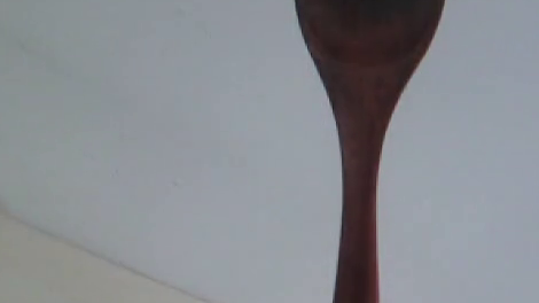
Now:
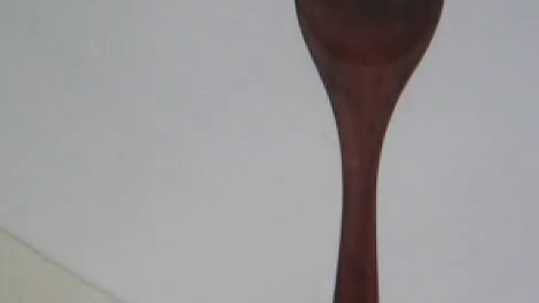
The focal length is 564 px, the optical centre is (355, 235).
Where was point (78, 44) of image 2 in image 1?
[231, 148]
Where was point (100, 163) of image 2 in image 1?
[267, 235]
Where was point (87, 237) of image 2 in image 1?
[272, 299]
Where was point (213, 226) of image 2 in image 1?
hidden
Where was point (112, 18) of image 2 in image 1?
[250, 120]
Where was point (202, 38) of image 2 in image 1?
[317, 112]
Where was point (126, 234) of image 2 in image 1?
[301, 289]
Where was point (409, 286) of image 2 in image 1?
out of view
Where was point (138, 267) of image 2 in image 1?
out of view
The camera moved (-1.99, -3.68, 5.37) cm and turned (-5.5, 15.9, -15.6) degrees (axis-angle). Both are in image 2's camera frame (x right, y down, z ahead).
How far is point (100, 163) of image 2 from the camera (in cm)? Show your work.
In image 1: (267, 235)
Lens distortion: small
Without the rotation = (267, 235) rotated by (5.5, -15.9, 15.6) degrees = (107, 130)
Parallax in y = 130 - 163 = -33 px
Pixels from centre = 130 - 235 = -105 px
Depth = (focal length * move down - pixels from centre * move ahead) / parallax = (564 * (-3.68) - (-105) * 5.37) / (-33) = (-2075.52 - (-563.85)) / (-33) = -1511.67 / (-33) = 45.8 cm
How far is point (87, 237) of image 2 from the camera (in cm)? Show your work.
In image 1: (272, 299)
Lens distortion: small
Without the rotation = (272, 299) rotated by (5.5, -15.9, 15.6) degrees = (95, 199)
Parallax in y = 199 - 237 = -38 px
Pixels from centre = 199 - 235 = -36 px
Depth = (focal length * move down - pixels from centre * move ahead) / parallax = (564 * (-3.68) - (-36) * 5.37) / (-38) = (-2075.52 - (-193.32)) / (-38) = -1882.2 / (-38) = 49.5 cm
